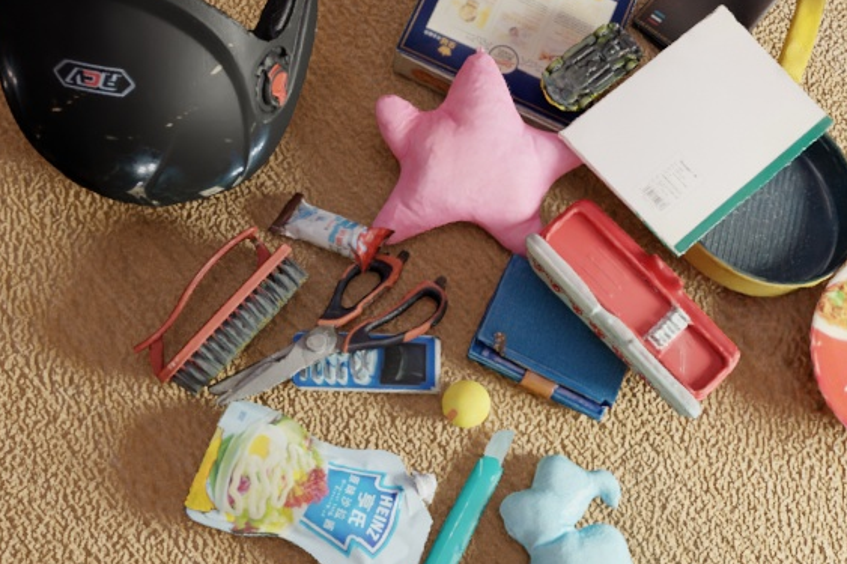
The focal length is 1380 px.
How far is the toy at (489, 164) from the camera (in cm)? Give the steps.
Edge pixels: (391, 151), (574, 153)
Actual size parallel to the image plane ≈ 15.8 cm
Size in the image = √((574 - 391)² + (153 - 151)²) = 183 px
Depth = focal length · actual size / size in the image = 1380 · 15.8 / 183 = 119.1 cm
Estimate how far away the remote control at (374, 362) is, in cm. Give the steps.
Edge pixels: (293, 376), (438, 376)
Actual size parallel to the image plane ≈ 12.2 cm
Size in the image = 438 - 293 = 145 px
Depth = focal length · actual size / size in the image = 1380 · 12.2 / 145 = 116.1 cm
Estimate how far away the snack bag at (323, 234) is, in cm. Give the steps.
Edge pixels: (280, 211), (377, 250)
Actual size parallel to the image plane ≈ 8.9 cm
Size in the image = √((377 - 280)² + (250 - 211)²) = 105 px
Depth = focal length · actual size / size in the image = 1380 · 8.9 / 105 = 117.0 cm
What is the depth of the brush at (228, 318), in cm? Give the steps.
Edge pixels: (285, 245), (161, 382)
Actual size parallel to the image plane ≈ 15.0 cm
Size in the image = √((285 - 161)² + (382 - 245)²) = 185 px
Depth = focal length · actual size / size in the image = 1380 · 15.0 / 185 = 111.9 cm
